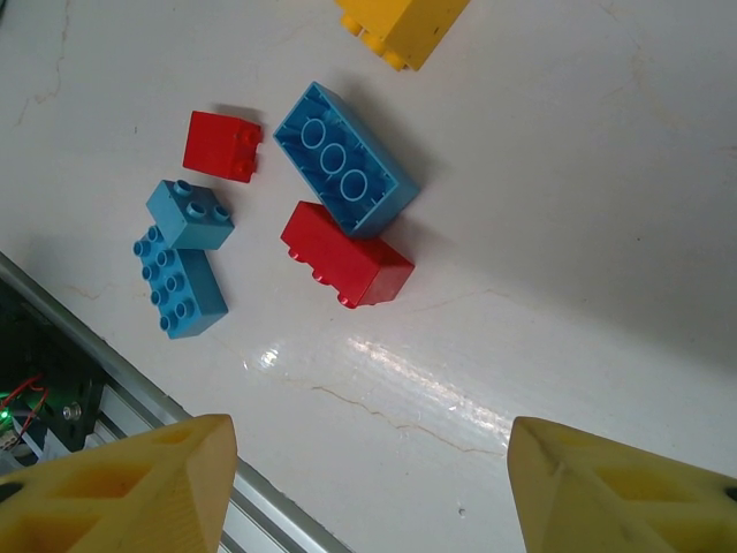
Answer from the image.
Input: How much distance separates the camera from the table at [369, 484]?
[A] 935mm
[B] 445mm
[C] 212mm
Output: C
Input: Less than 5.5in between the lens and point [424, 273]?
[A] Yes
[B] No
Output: B
